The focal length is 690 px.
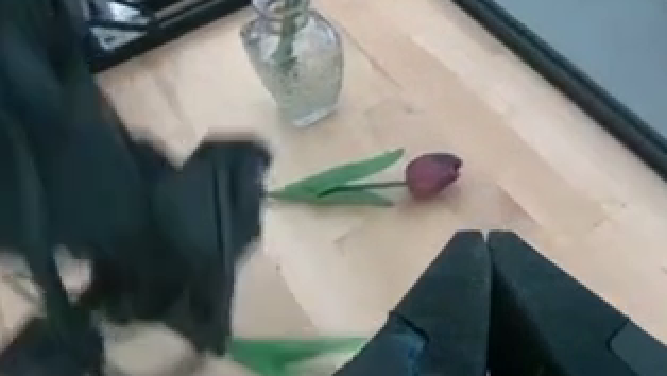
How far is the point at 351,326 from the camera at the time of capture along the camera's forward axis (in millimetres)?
512

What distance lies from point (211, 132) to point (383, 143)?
159 millimetres

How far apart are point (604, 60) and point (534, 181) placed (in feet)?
4.560

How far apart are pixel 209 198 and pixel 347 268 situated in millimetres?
226

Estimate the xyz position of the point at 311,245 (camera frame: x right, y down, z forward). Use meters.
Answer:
(-0.016, 0.045, 0.558)

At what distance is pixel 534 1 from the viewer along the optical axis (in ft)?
6.420

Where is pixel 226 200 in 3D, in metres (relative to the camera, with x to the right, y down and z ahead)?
(-0.049, 0.005, 0.334)

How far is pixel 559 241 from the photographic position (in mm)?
524

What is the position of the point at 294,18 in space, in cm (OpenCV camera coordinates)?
(-3.0, -13.7, 55.0)

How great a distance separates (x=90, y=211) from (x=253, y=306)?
0.266 metres

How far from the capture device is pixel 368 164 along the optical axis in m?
0.565

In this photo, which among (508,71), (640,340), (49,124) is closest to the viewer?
(640,340)

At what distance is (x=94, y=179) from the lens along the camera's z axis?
0.912ft

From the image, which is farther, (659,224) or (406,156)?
(406,156)

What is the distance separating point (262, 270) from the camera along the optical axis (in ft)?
1.805

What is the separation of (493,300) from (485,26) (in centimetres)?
63.4

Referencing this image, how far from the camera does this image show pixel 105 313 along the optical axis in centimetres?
34.3

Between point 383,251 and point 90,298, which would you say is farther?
point 383,251

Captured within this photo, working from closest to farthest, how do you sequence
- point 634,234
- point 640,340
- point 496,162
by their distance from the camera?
point 640,340, point 634,234, point 496,162

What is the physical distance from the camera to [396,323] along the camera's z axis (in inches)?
2.90

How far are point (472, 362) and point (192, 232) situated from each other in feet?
0.900

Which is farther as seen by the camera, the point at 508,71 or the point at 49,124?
the point at 508,71

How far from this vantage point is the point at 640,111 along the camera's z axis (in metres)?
1.658
